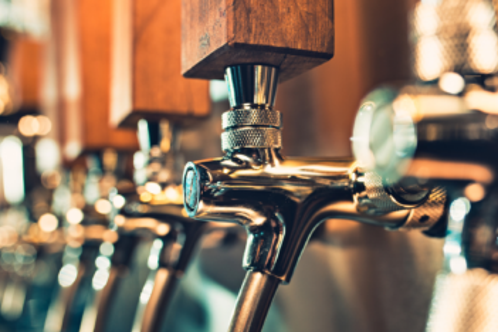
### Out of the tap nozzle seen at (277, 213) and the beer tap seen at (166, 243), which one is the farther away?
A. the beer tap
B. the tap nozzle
A.

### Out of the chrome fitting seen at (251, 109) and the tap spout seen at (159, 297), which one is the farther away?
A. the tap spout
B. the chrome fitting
A.

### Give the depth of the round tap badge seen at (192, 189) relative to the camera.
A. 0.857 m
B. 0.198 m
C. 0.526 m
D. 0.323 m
D.

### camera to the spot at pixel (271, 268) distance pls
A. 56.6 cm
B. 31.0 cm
B.

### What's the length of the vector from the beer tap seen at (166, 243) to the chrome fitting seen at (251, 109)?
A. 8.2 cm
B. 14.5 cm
B.

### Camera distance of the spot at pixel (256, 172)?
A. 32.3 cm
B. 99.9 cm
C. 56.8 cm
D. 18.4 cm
A.

